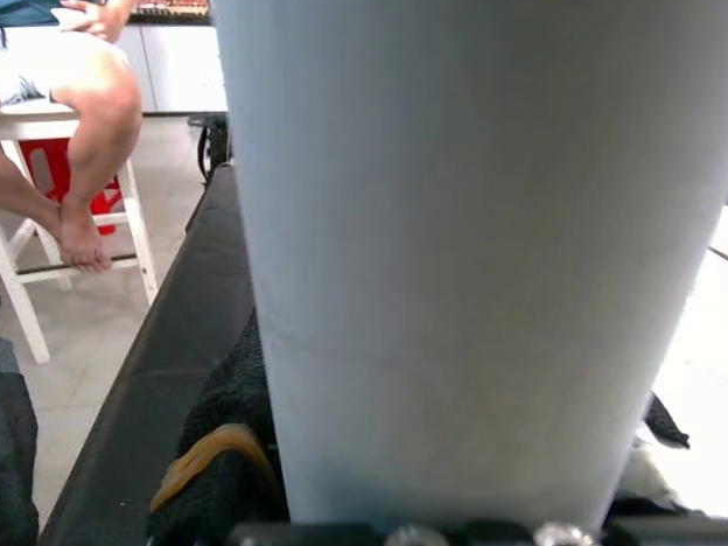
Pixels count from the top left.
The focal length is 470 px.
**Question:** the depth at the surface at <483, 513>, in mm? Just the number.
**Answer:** 67

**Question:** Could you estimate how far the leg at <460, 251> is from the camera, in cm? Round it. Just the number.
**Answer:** 5

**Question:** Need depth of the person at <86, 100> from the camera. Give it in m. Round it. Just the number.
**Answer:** 0.90

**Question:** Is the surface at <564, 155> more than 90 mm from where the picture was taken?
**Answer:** no

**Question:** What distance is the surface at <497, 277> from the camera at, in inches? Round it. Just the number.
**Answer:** 2

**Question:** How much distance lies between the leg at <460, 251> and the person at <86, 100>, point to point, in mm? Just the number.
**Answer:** 1065

